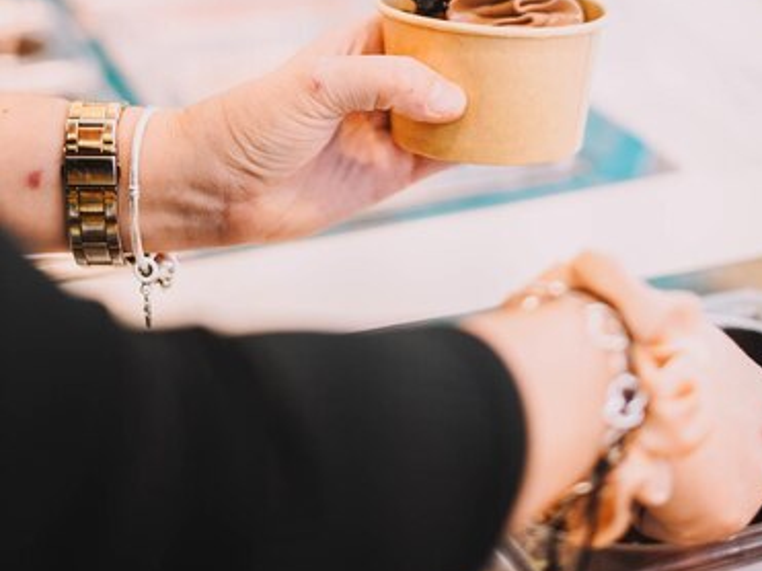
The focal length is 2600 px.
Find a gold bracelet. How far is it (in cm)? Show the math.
Position in the image: (93, 181)
Edges: (93, 101), (95, 263)
Apparent size = √((95 - 93)² + (263 - 101)²) = 162 px
Actual size ≈ 6.6 cm
Depth = focal length · actual size / apparent size = 2600 · 6.6 / 162 = 105.9 cm
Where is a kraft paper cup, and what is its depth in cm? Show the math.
Position in the image: (498, 85)
Edges: (385, 50), (588, 103)
Apparent size = √((588 - 385)² + (103 - 50)²) = 210 px
Actual size ≈ 8.0 cm
Depth = focal length · actual size / apparent size = 2600 · 8.0 / 210 = 99.0 cm
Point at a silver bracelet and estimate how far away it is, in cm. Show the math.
Position in the image: (138, 253)
Edges: (146, 105), (150, 325)
Apparent size = √((150 - 146)² + (325 - 105)²) = 220 px
Actual size ≈ 9.0 cm
Depth = focal length · actual size / apparent size = 2600 · 9.0 / 220 = 106.4 cm
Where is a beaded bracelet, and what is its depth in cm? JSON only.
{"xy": [617, 430], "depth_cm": 85.2}
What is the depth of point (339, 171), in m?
1.103
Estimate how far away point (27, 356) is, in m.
0.738
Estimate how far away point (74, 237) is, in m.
1.053
